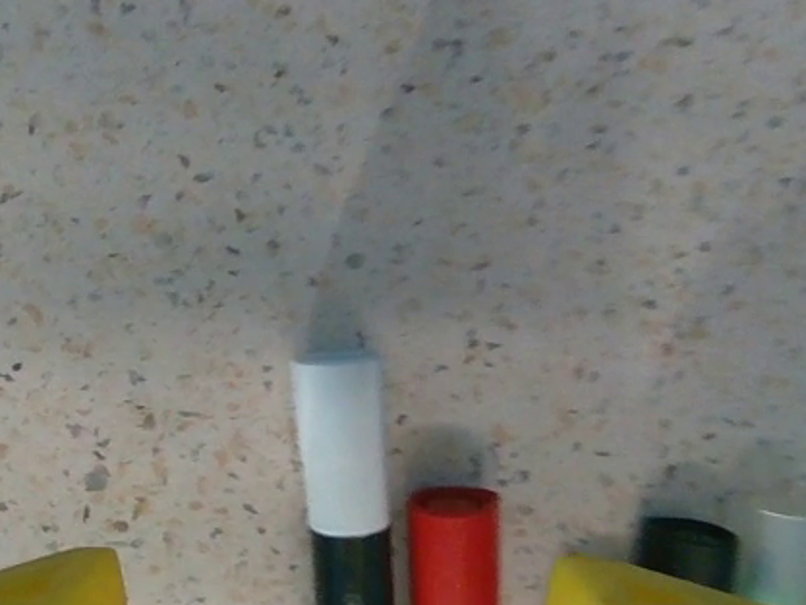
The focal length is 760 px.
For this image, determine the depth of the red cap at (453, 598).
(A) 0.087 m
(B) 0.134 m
(B) 0.134 m
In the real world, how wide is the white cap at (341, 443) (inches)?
0.6 in
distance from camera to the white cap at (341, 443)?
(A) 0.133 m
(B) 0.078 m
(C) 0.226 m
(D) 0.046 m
(A) 0.133 m
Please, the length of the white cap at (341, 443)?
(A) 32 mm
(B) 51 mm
(A) 32 mm
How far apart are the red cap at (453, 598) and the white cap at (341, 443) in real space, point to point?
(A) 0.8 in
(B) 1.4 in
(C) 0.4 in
(B) 1.4 in
